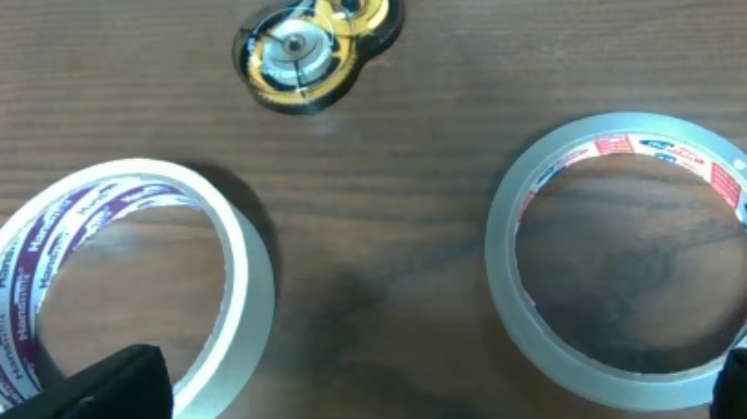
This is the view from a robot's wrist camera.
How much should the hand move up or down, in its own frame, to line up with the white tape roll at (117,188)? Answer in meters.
down by 0.021 m

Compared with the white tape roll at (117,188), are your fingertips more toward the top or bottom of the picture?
bottom

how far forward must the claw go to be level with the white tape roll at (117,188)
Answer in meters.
0.105 m

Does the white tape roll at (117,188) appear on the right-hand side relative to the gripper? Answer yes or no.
no

